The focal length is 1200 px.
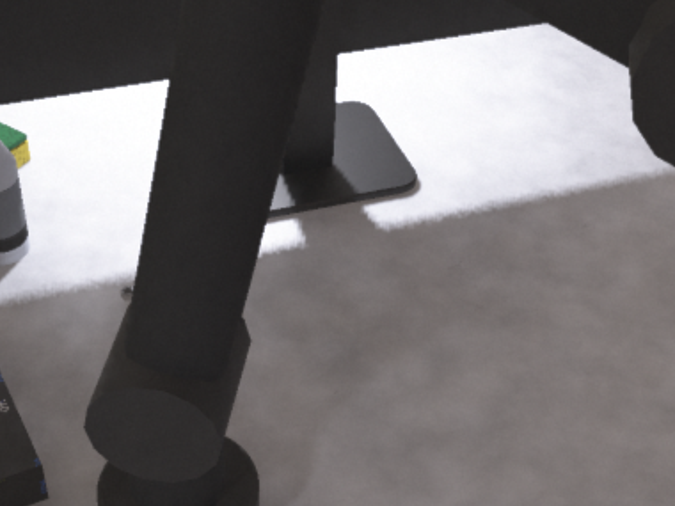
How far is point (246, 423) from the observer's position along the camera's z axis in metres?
0.996

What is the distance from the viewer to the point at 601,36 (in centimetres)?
53.7

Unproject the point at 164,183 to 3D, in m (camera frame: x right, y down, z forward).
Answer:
(-0.099, -0.039, 0.687)

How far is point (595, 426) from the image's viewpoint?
101.1 centimetres

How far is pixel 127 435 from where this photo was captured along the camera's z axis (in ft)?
2.605

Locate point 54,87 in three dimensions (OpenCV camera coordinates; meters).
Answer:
(-0.264, -0.153, 1.125)

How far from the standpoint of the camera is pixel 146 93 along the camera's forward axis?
1.375 m

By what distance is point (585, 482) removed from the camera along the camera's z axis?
3.162ft

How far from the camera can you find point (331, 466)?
0.965 m

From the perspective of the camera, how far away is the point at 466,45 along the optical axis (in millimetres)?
1490

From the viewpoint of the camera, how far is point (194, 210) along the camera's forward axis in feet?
2.238
